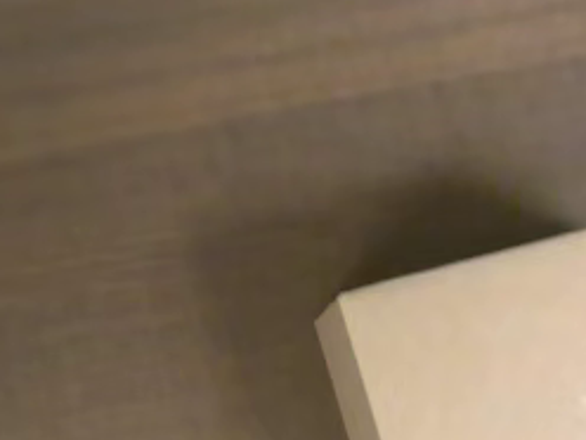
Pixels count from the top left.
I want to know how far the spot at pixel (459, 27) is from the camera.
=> 56.0 centimetres
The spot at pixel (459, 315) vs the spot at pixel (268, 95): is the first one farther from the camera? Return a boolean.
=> false
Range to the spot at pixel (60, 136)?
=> 51.5 centimetres
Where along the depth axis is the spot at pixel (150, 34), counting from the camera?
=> 54.1 centimetres
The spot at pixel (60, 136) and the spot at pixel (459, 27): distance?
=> 28.5 centimetres
